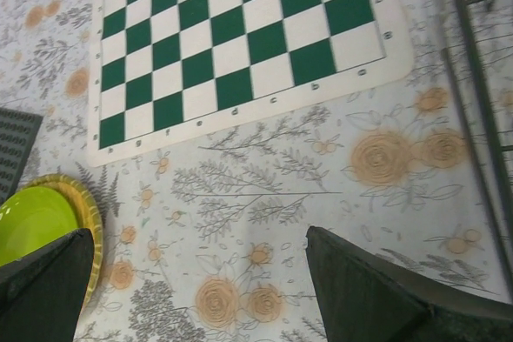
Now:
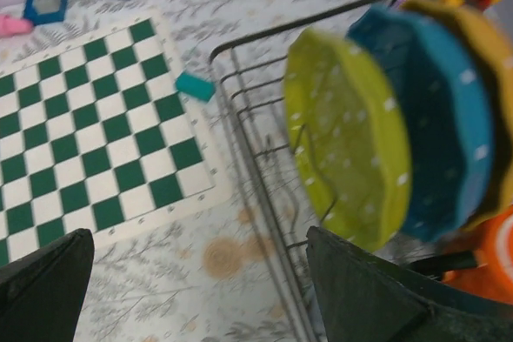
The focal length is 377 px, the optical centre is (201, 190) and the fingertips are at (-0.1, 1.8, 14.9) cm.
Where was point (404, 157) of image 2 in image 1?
out of view
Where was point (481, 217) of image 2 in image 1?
out of view
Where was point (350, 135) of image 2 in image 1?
out of view
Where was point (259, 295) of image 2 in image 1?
[431, 217]
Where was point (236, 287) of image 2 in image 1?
[395, 201]
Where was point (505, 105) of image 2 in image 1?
out of view
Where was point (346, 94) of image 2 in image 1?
out of view
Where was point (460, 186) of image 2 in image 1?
out of view
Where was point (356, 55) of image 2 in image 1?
out of view
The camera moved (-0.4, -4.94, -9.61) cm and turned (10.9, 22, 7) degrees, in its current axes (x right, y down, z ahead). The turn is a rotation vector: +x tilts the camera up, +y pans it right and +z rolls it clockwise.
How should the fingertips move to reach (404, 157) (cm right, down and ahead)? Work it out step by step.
Match in image 1: out of view, so can't triangulate
Depth by eye ≈ 23.5 cm
Right of the camera ≈ 12.8 cm
Down from the camera ≈ -2.1 cm
Offset = (right, down, depth) − fingertips = (12.8, -2.1, 23.5) − (-0.1, 1.8, 14.9) = (12.9, -3.9, 8.6) cm
Is that point where the fingertips would close? no
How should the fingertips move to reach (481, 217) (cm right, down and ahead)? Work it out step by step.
Match in image 1: out of view, so can't triangulate
Depth by eye ≈ 27.5 cm
Right of the camera ≈ 20.7 cm
Down from the camera ≈ 2.0 cm
Offset = (right, down, depth) − fingertips = (20.7, 2.0, 27.5) − (-0.1, 1.8, 14.9) = (20.8, 0.2, 12.6) cm
Is that point where the fingertips would close? no
